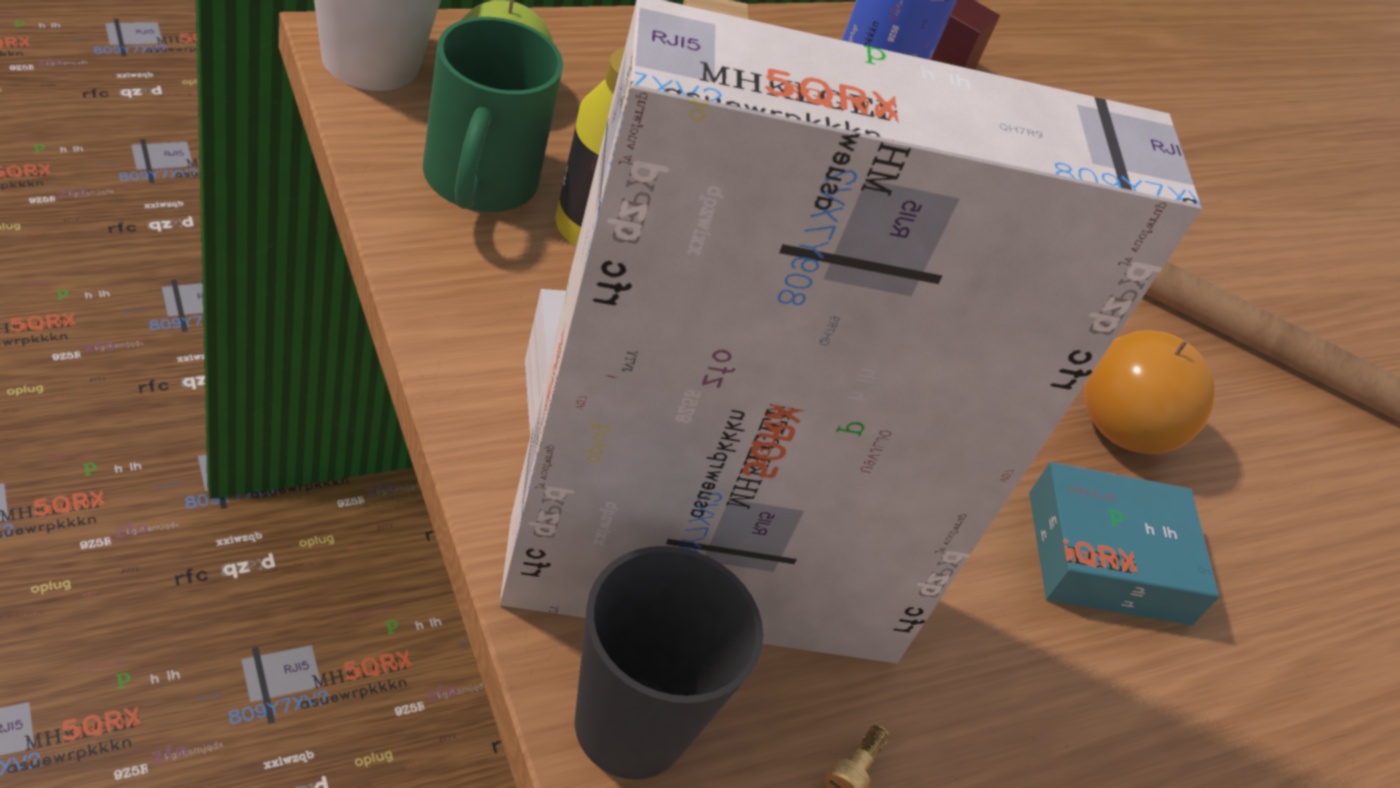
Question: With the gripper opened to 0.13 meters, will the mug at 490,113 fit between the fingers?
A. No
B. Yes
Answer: B

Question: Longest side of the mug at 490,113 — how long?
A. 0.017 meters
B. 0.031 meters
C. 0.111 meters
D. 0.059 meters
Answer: C

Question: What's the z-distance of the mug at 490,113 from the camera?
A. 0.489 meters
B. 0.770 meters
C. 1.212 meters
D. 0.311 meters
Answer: B

